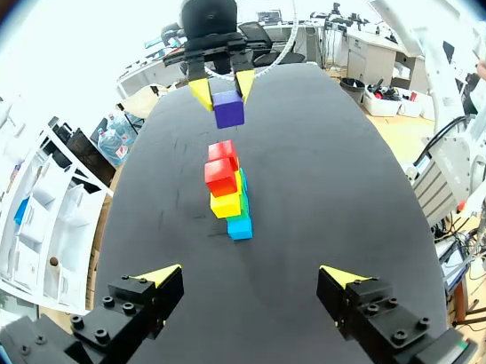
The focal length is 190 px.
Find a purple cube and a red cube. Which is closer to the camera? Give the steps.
Purple cube: pixel (227, 103), depth ≈ 16.9 cm
Red cube: pixel (224, 149), depth ≈ 23.4 cm
Compare the depths: 16.9 < 23.4
Answer: purple cube
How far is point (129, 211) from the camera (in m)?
0.359
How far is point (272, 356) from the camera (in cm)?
18.6
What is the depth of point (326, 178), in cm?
31.2
